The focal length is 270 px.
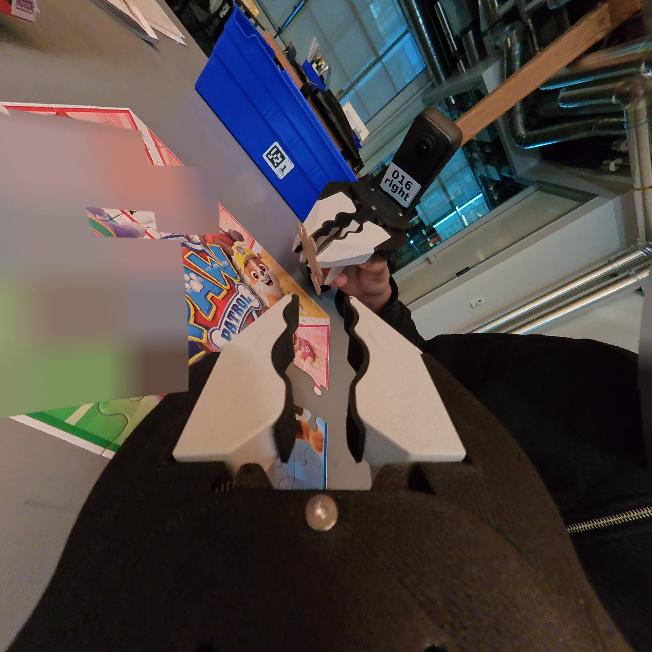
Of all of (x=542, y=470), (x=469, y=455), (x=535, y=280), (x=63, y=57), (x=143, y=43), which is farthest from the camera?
(x=535, y=280)

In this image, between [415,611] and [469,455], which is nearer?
[415,611]

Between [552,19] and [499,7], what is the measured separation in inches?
22.31

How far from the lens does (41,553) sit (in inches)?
3.10

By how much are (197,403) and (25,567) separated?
0.214ft

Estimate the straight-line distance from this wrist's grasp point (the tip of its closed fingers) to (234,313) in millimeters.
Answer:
82

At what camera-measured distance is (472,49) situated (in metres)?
3.842

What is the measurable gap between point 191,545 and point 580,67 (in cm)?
343.0

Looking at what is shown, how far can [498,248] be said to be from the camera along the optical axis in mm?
3136

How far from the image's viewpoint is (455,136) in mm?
230

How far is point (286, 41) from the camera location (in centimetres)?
490.9

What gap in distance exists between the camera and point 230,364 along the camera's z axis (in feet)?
0.293

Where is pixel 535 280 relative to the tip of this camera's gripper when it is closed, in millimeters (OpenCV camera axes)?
(2160, -458, 2674)

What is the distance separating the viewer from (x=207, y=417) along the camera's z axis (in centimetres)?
7.2

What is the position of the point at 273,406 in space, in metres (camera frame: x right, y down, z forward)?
(-0.014, 0.022, 0.075)

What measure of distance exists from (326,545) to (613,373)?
0.405 m

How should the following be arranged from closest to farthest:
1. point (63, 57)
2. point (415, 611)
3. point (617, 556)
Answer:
point (415, 611) → point (63, 57) → point (617, 556)

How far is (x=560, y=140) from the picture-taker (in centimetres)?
284.9

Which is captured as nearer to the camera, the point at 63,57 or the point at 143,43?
the point at 63,57

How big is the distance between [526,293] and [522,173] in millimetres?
1941

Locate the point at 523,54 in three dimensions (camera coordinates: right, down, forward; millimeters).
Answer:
(2099, -2889, 2907)

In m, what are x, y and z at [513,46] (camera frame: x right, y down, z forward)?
(1.919, -2.860, 2.798)

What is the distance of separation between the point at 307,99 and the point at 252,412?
170.9cm

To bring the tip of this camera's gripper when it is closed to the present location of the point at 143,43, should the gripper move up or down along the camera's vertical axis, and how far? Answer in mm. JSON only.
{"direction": "up", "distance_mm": 306}

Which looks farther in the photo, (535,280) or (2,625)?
(535,280)

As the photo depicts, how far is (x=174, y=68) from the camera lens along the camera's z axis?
1.135 feet

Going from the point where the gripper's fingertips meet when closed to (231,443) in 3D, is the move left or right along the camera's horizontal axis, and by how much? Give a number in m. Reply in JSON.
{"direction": "left", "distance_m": 0.023}
